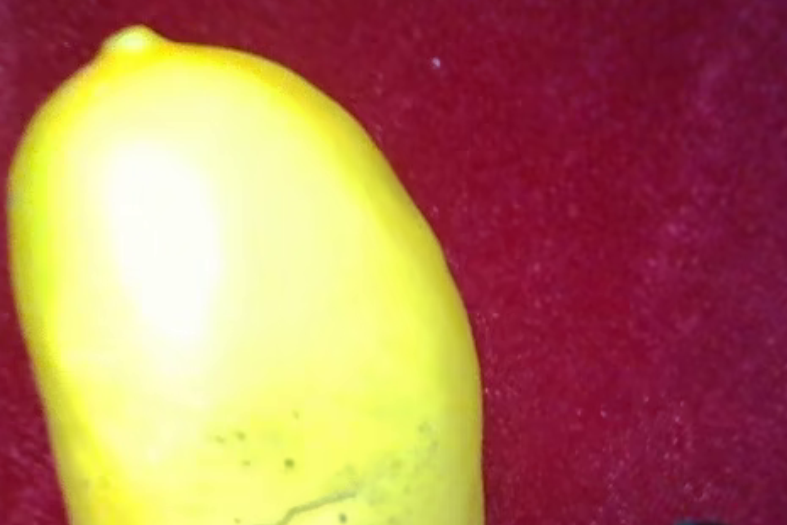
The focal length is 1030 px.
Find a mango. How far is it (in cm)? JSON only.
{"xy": [244, 392], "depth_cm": 11.6}
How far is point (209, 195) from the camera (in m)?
0.115
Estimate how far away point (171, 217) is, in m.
0.115
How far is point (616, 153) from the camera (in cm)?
17.7
